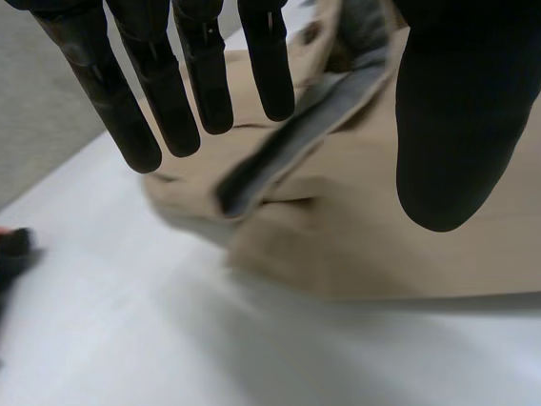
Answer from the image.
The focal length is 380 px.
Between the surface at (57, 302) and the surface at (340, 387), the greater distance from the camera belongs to the surface at (57, 302).
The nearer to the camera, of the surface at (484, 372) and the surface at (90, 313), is the surface at (484, 372).
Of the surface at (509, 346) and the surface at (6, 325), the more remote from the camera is the surface at (6, 325).
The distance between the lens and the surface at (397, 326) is 19cm.
